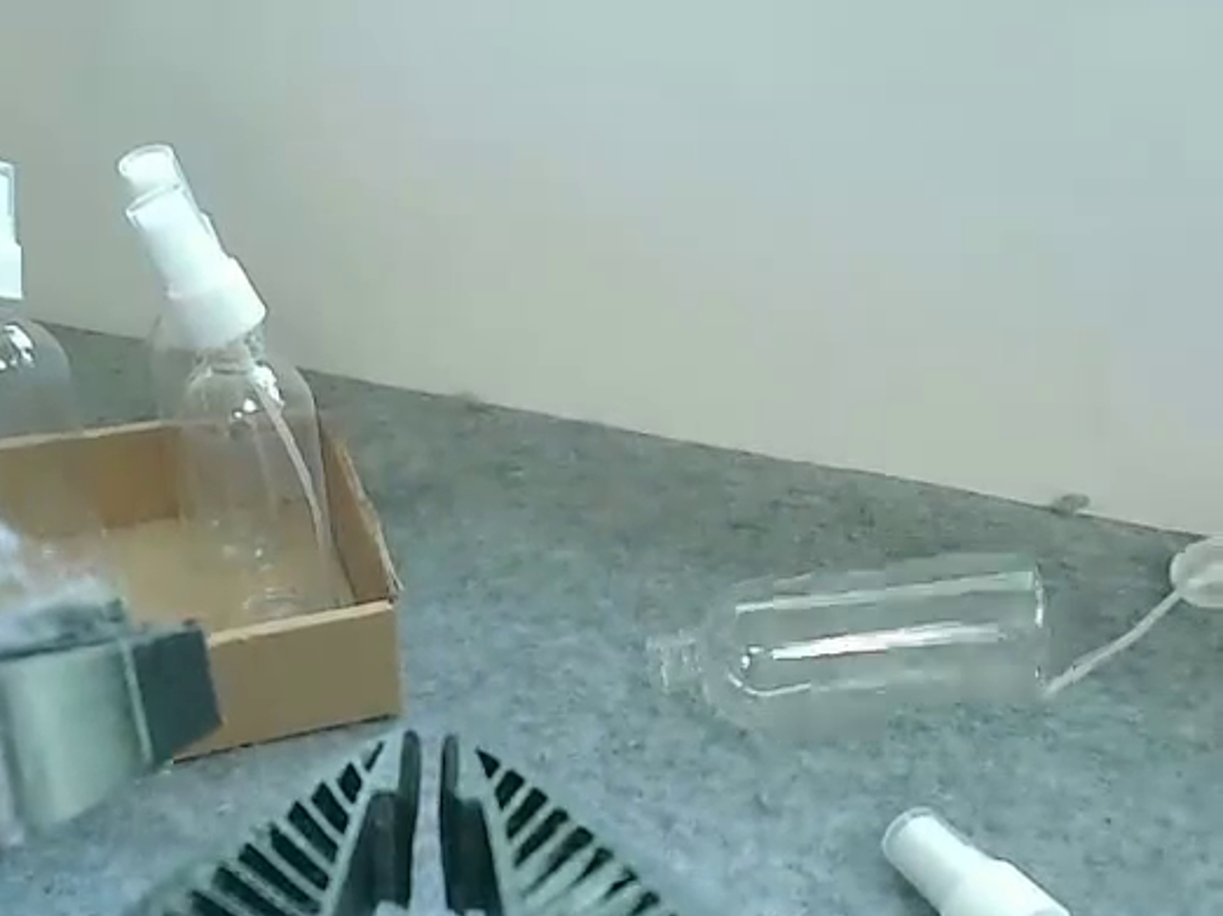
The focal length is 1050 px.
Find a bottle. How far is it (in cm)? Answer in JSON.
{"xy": [818, 647], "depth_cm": 35.3}
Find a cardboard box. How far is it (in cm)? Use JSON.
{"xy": [303, 671], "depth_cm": 30.7}
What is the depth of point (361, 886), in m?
0.107
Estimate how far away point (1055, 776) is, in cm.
30.1
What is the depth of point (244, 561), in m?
0.357
